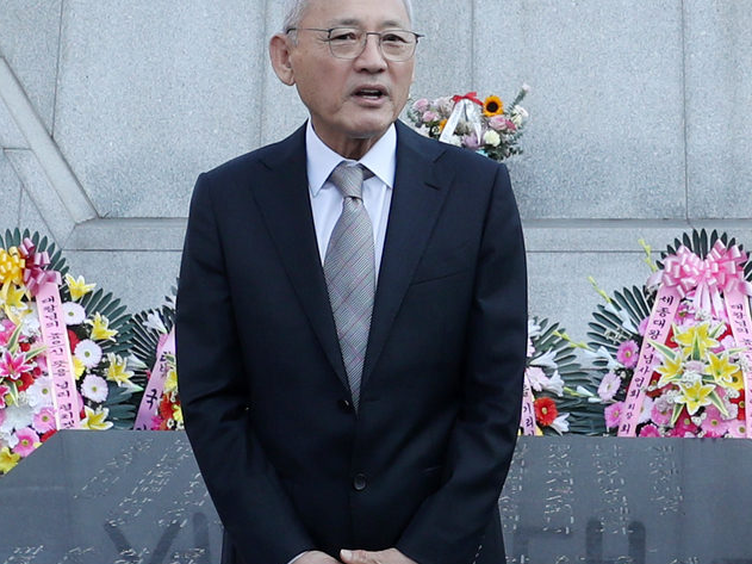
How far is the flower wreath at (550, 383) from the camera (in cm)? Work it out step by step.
Endpoints: (547, 318), (538, 435)
Real size ≈ 37.3 cm
Size in pixels = sqrt((547 - 538)^2 + (435 - 318)^2) = 117 px
Focal length ≈ 1910 px
Distance = focal length * real size / size in pixels = 1910 * 37.3 / 117 = 608.9 cm
